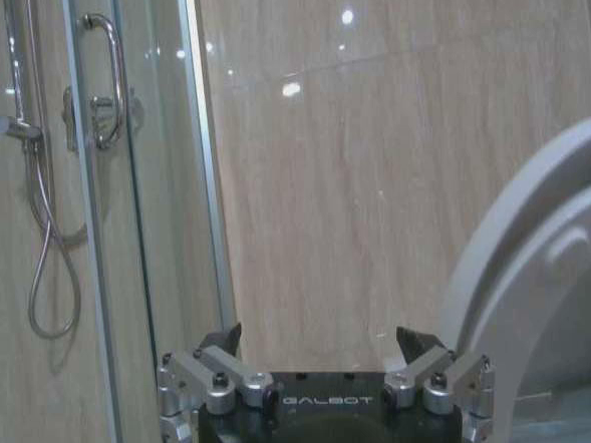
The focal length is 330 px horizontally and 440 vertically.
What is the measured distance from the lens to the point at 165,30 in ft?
2.788

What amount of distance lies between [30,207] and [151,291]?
68.7cm

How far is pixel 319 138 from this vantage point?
92.8 cm

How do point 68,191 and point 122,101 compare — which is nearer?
point 122,101

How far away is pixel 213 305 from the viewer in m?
0.867

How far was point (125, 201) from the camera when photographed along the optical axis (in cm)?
52.8

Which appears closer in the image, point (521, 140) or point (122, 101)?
point (122, 101)

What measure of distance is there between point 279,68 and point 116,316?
0.669 meters

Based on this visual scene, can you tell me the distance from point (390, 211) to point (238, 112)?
1.582 ft

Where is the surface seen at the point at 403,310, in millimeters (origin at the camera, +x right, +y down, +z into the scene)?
(296, 184, 881)

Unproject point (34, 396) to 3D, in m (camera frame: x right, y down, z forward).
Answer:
(-0.743, 0.375, 0.938)

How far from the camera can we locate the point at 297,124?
93.4 cm

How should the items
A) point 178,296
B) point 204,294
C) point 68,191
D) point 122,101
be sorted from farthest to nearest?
point 68,191
point 204,294
point 178,296
point 122,101

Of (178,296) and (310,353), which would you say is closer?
(178,296)

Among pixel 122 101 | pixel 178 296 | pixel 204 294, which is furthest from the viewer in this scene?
pixel 204 294

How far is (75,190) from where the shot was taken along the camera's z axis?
0.951 metres

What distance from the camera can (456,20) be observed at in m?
0.931

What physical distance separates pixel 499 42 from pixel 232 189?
830 mm

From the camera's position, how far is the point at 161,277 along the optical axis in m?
0.598

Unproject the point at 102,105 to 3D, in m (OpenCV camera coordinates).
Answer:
(-0.304, -0.136, 0.524)

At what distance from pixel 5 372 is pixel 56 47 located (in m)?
0.714

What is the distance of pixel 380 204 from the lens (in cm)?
90.6

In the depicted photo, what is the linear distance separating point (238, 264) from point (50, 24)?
2.458 feet
